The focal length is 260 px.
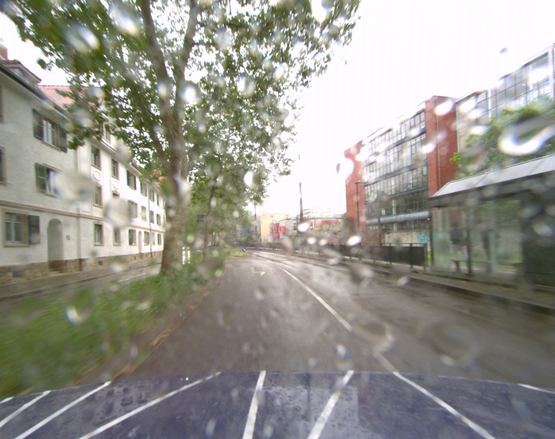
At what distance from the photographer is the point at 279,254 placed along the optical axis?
31441 millimetres

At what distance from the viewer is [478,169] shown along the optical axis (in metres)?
25.4

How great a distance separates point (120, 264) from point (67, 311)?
768 inches

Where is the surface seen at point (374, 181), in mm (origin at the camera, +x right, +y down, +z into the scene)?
(15098, -5783, 42105)

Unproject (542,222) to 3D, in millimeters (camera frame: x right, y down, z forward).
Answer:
(5946, 108, 6178)

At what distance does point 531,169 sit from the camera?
7.07 m

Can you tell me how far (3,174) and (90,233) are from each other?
6824mm

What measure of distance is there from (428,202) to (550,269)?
12.2ft

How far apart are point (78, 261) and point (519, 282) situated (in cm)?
2173

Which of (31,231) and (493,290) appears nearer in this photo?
(493,290)

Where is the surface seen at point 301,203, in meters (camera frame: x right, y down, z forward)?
(2.36, -1.55, 26.52)

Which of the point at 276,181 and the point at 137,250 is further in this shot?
the point at 137,250

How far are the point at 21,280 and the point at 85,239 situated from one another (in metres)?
5.37

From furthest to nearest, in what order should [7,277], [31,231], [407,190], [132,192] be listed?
1. [407,190]
2. [132,192]
3. [31,231]
4. [7,277]

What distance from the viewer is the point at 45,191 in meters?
14.0

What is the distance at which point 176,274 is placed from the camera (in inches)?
307

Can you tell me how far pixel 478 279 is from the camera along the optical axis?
26.2 feet

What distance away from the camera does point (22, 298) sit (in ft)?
29.6

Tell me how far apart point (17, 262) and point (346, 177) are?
46.9 meters

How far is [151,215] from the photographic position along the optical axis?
109ft

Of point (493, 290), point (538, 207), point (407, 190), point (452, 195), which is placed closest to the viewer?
point (538, 207)

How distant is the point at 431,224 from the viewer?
30.2ft

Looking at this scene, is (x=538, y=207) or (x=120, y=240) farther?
(x=120, y=240)
